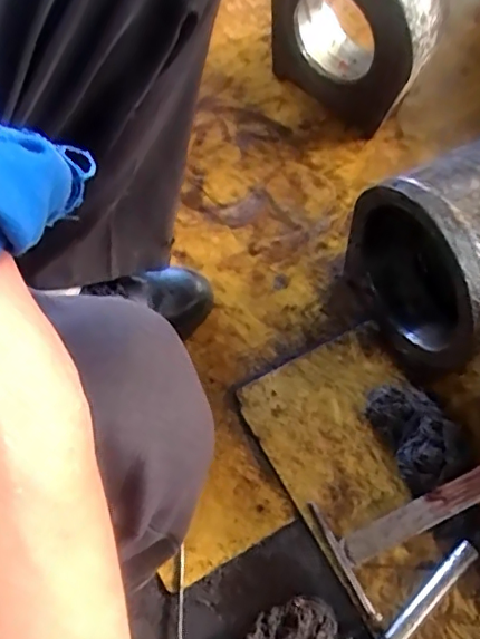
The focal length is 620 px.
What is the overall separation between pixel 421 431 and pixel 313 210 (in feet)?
1.08

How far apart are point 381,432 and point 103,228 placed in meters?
0.40

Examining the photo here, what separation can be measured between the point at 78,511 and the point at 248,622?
0.52 metres

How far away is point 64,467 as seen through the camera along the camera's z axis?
0.21 m

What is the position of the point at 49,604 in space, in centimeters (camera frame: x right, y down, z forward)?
(-6.7, 10.1, 21.3)

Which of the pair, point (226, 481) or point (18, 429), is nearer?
point (18, 429)

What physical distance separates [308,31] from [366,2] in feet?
0.53

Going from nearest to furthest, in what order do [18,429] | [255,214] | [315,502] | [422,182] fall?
[18,429], [422,182], [315,502], [255,214]

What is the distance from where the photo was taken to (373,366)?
0.79 m

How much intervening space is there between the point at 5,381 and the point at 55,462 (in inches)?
1.25

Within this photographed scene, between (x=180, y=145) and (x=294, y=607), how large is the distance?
489mm

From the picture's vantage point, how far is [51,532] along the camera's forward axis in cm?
21.1

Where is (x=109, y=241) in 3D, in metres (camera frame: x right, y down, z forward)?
(-0.135, -0.079, 0.670)

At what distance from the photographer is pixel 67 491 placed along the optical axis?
0.702ft

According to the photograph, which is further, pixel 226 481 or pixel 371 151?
pixel 371 151

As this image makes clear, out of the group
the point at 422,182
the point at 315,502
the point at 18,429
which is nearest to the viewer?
the point at 18,429

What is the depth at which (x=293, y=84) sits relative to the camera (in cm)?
87.7

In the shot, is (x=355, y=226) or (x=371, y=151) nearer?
(x=355, y=226)

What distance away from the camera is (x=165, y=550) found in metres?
0.32

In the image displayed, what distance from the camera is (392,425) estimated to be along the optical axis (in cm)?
73.6

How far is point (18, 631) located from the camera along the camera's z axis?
8.28 inches

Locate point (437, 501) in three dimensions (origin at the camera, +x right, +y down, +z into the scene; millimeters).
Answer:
(230, 212, 696)

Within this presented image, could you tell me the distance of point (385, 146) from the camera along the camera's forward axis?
88.1cm
